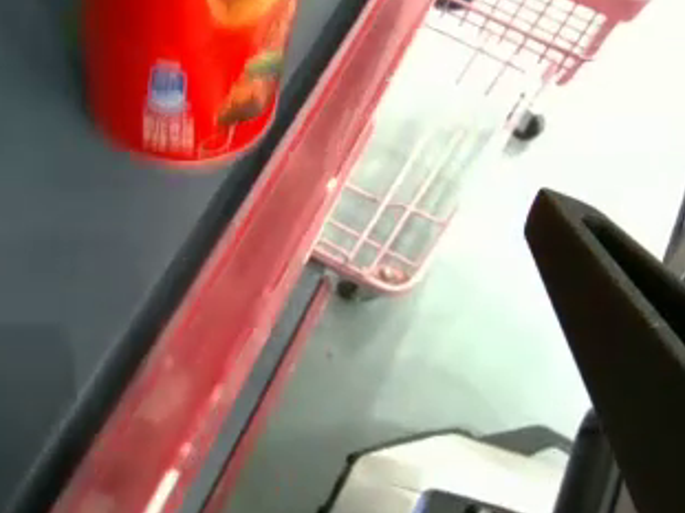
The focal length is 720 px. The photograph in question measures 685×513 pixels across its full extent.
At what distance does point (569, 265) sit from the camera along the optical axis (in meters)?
0.12

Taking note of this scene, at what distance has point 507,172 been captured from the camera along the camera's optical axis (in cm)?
150.3

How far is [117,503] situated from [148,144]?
108mm

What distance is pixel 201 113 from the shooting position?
211 millimetres

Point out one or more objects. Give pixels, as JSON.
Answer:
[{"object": "pink cart", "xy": [465, 78]}]

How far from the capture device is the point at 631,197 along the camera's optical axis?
5.134 feet

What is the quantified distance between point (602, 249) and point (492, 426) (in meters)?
1.20

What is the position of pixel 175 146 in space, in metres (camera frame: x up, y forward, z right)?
(0.035, 0.222, -0.053)

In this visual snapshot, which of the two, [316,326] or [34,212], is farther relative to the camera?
[316,326]

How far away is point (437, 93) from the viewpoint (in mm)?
1500

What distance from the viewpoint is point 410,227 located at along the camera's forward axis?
1.30m

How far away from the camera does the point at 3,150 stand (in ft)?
0.71

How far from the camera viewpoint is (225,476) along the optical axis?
103.8 cm

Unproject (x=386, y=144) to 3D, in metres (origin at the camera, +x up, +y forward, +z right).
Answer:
(0.213, 1.413, 0.075)

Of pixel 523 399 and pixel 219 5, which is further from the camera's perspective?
pixel 523 399

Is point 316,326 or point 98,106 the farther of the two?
point 316,326

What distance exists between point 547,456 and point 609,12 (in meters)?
0.63
